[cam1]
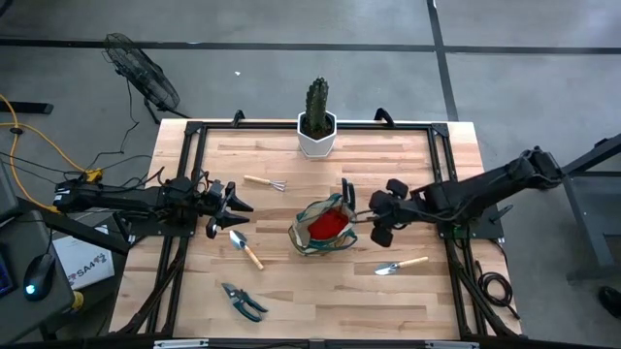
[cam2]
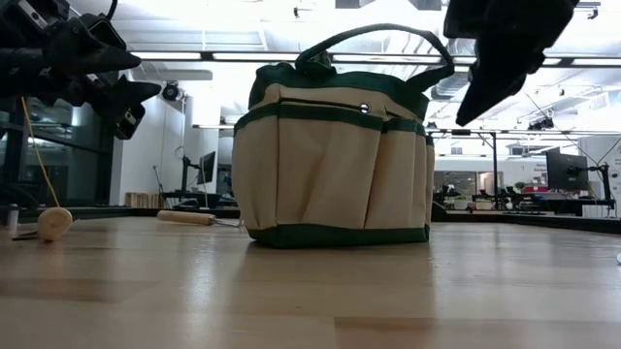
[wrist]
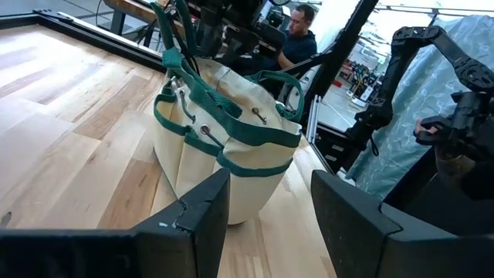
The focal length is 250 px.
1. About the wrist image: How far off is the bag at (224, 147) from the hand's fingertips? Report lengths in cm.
13.7 cm
